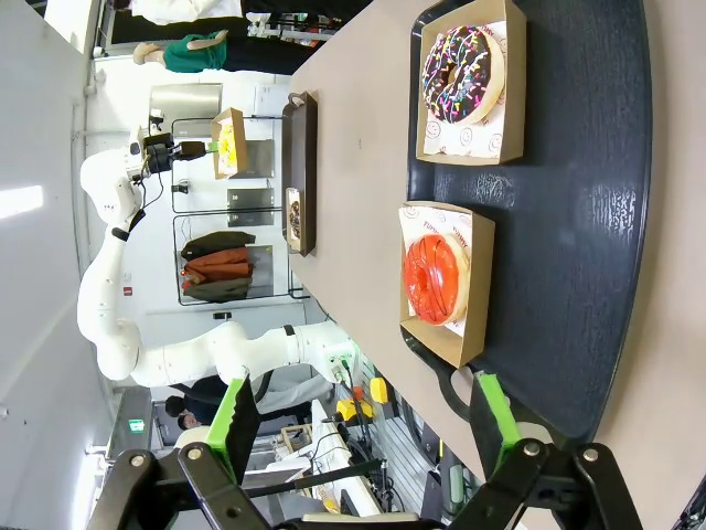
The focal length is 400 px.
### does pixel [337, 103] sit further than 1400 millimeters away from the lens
no

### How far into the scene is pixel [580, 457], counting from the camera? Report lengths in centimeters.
8.4 centimeters

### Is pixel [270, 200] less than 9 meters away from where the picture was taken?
yes

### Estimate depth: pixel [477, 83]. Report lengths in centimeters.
28.9 centimeters

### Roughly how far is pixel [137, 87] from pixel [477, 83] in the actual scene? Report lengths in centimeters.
410.8 centimeters

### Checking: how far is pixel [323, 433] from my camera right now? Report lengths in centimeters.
125.2 centimeters

